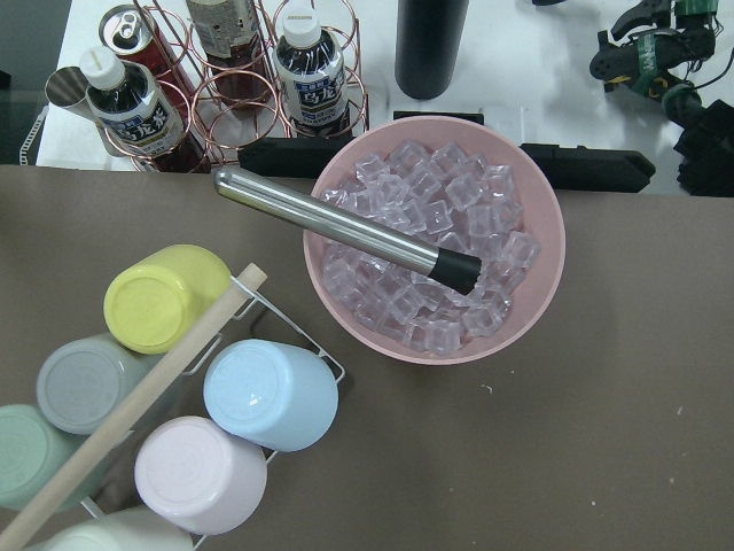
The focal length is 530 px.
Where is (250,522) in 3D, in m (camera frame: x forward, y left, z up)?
(0.451, 0.099, -0.206)

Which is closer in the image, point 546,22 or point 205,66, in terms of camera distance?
point 205,66

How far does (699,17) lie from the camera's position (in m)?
0.561

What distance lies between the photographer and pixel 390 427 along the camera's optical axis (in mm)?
466

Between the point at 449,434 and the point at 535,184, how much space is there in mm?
223

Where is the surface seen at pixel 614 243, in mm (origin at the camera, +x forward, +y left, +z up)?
(499, -231, 32)

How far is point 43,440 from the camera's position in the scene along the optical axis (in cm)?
31.8

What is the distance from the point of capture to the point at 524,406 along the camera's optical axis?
468 mm

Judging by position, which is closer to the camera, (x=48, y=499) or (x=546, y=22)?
(x=48, y=499)

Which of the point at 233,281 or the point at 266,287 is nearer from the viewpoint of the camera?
the point at 233,281

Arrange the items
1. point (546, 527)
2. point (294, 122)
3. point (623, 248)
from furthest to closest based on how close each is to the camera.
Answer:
point (294, 122) > point (623, 248) > point (546, 527)

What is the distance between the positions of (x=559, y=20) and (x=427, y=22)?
0.245 metres

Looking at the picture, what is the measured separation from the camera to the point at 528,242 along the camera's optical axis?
17.34 inches

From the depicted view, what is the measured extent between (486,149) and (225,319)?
25.8 centimetres

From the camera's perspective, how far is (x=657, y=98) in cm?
62.6

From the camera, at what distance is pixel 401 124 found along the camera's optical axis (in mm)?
434

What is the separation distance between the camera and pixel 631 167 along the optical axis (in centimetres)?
48.2

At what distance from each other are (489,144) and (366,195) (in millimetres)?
109

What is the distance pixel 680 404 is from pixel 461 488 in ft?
0.675

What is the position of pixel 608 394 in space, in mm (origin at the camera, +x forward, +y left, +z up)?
(469, -212, -102)

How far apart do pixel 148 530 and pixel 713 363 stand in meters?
0.474

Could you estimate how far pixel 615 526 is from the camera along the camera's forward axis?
17.47 inches

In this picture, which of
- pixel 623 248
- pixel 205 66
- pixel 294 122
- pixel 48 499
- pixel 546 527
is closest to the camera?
pixel 48 499
